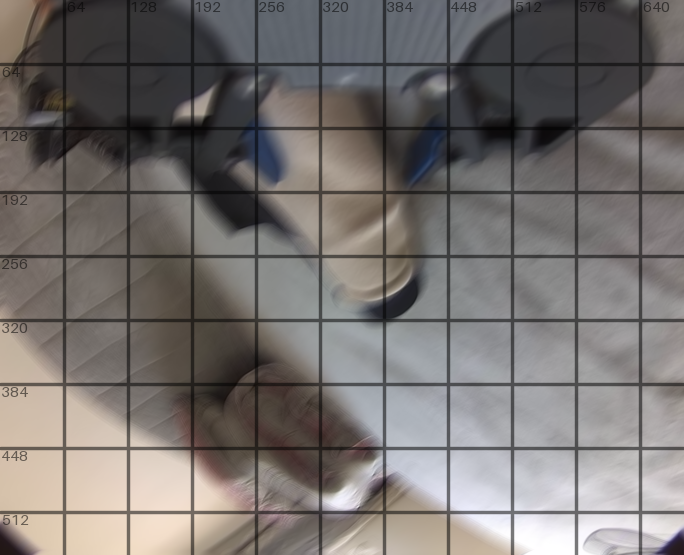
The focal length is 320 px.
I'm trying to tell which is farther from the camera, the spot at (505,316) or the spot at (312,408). spot at (312,408)
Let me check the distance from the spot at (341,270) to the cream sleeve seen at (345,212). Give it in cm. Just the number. 3.3
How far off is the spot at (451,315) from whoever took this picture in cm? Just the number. 19.8
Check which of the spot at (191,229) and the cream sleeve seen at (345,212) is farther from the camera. spot at (191,229)
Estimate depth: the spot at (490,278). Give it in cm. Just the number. 15.4
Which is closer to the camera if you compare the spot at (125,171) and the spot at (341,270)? spot at (341,270)
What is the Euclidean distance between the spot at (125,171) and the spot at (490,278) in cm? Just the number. 76.7
